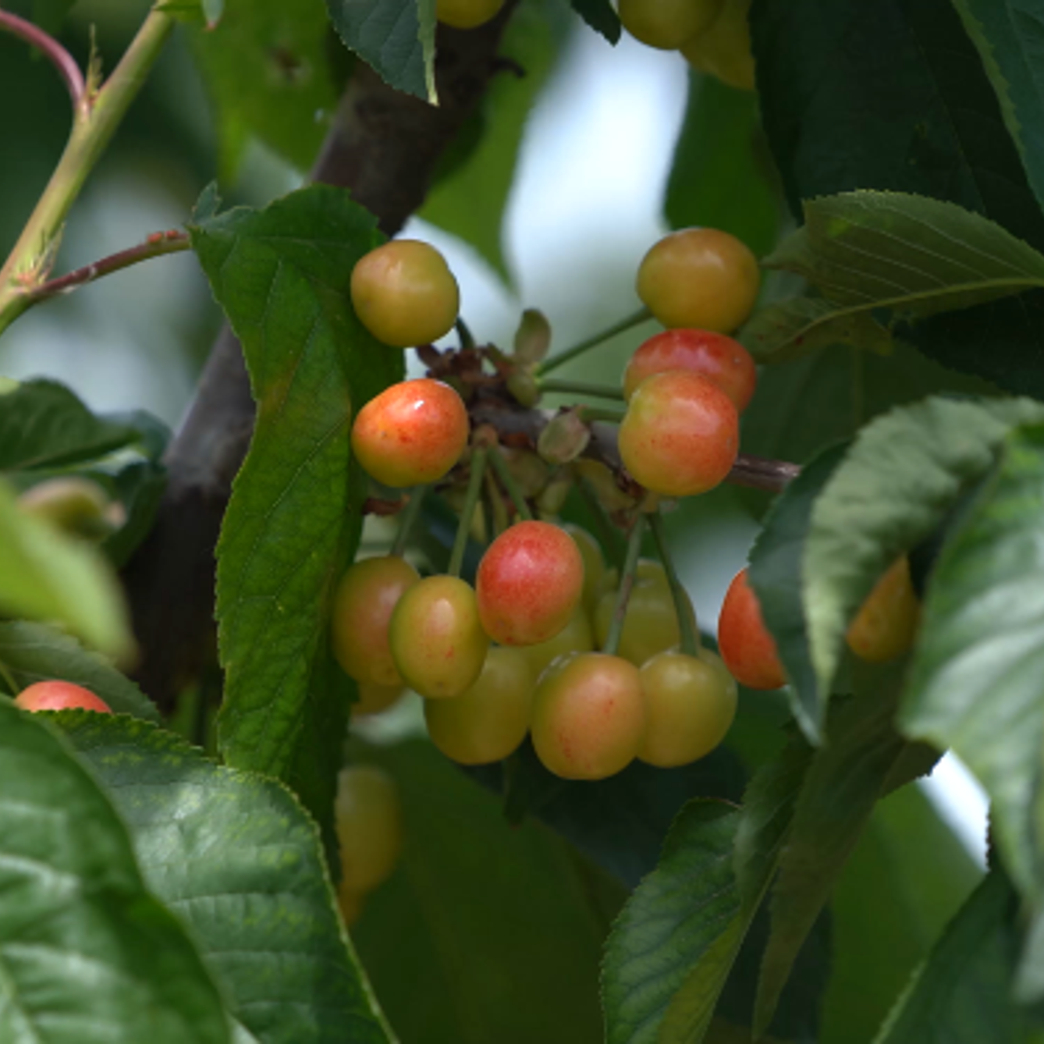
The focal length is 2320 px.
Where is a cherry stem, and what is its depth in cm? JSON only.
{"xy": [677, 591], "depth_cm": 38.1}
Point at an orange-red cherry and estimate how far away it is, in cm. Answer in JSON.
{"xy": [697, 360], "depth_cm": 36.6}
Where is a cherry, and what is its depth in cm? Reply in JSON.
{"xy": [368, 828], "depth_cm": 44.5}
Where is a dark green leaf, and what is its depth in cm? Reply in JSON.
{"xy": [293, 477], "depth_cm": 34.6}
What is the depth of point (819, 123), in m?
0.379
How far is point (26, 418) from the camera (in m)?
0.441
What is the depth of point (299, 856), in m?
0.306
